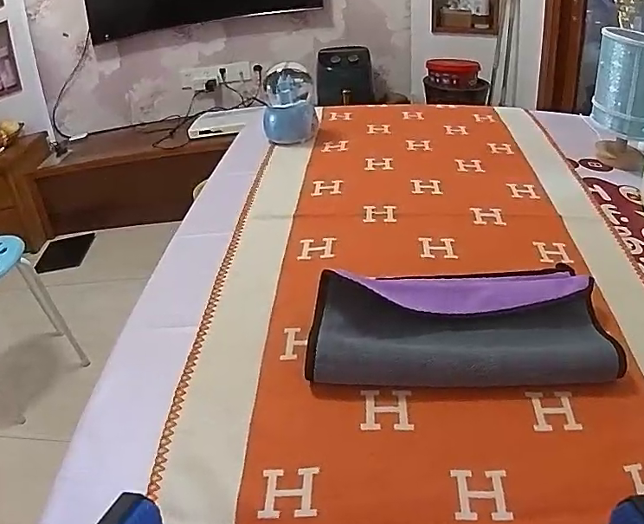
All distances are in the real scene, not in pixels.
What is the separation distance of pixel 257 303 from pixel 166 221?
6.265 feet

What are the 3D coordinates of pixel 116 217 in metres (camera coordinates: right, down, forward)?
(-0.962, -0.230, 2.370)

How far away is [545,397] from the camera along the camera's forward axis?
436 mm

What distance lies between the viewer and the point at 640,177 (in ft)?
2.696

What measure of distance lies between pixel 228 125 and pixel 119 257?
28.25 inches

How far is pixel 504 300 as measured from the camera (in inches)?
20.19

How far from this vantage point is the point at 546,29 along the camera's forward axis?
1.610m

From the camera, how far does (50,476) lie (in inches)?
50.45

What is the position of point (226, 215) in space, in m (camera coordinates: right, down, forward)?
(-0.140, -0.070, 0.773)

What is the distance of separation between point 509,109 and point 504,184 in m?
0.412

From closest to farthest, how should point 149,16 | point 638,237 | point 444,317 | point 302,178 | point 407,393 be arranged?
point 407,393
point 444,317
point 638,237
point 302,178
point 149,16

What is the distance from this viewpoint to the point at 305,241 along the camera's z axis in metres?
0.687

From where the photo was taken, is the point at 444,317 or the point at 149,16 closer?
the point at 444,317

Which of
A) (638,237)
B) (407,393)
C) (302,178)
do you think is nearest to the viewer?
(407,393)

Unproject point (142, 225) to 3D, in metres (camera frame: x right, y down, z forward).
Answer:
(-0.835, -0.187, 2.387)

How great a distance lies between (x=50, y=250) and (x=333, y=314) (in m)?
2.220

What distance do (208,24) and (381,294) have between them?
213.9 cm

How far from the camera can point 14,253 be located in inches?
53.98

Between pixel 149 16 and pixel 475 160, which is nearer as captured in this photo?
pixel 475 160

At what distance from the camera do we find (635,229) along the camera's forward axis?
670 millimetres

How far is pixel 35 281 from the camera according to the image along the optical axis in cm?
153.9

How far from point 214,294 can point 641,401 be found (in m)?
0.472

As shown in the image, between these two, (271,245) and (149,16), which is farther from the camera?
(149,16)
